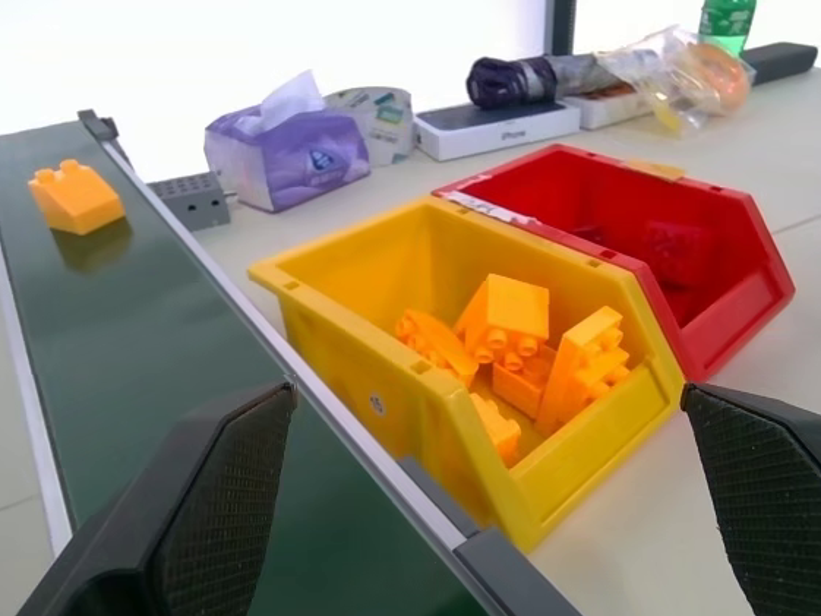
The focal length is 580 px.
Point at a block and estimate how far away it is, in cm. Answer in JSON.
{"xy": [76, 204], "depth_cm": 32.6}
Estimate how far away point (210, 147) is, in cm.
52.8
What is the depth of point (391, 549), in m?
0.150
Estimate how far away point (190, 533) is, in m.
0.064
